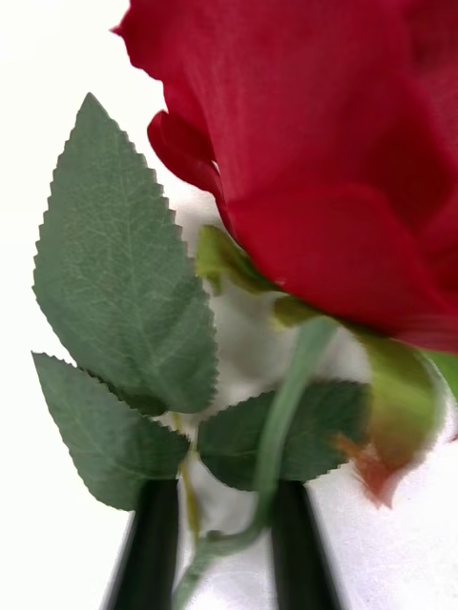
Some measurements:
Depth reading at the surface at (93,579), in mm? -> 125 mm, roughly.
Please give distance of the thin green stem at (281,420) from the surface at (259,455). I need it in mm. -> It's about 12 mm.
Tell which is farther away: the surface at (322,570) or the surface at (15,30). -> The surface at (15,30) is farther.
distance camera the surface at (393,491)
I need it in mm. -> Close to 106 mm.
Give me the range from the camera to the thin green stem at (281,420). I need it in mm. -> 101 mm.
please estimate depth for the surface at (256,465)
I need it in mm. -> It's roughly 104 mm from the lens.
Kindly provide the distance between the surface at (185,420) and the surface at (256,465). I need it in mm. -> Roughly 24 mm.
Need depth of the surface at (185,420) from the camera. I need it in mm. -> 113 mm from the camera.
